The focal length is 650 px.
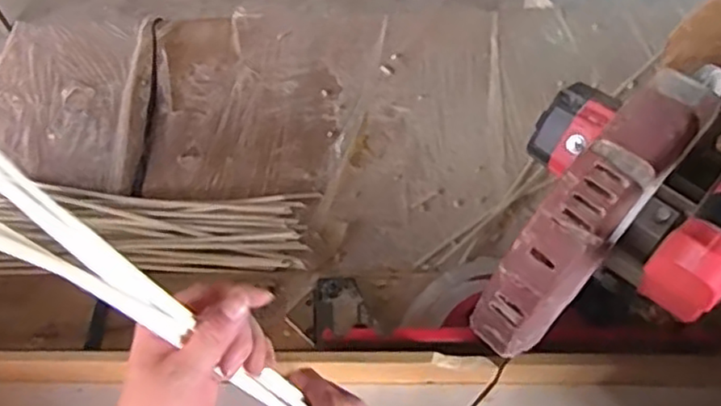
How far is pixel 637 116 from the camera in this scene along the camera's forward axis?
41.7 cm

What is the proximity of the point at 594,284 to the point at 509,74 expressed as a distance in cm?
50.1

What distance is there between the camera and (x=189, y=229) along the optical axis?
34.98 inches

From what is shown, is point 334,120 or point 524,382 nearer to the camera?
point 524,382

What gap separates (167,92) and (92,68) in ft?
0.538

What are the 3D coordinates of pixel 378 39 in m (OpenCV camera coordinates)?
(0.031, -0.297, 1.179)

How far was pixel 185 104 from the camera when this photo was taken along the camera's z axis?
3.478 ft

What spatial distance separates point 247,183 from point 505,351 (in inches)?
22.59

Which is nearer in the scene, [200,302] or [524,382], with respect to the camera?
[200,302]

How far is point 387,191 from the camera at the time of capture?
97.5cm

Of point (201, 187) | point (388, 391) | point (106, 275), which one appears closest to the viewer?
point (106, 275)

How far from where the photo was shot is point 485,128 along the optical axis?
3.461 feet

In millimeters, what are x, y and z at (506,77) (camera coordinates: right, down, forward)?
(244, -211, 1112)

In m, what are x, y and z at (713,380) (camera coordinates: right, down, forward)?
(0.342, 0.173, 0.669)

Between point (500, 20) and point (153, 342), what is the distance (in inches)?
38.92

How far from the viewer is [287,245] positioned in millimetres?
879

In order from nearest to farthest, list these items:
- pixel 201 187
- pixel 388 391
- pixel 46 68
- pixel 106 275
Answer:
pixel 106 275, pixel 388 391, pixel 201 187, pixel 46 68

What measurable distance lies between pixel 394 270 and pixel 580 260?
0.479 meters

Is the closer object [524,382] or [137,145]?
[524,382]

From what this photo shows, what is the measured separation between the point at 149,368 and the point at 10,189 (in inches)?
5.87

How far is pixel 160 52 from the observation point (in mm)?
1126

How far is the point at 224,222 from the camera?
90.4 cm

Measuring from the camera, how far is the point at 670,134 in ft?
1.355
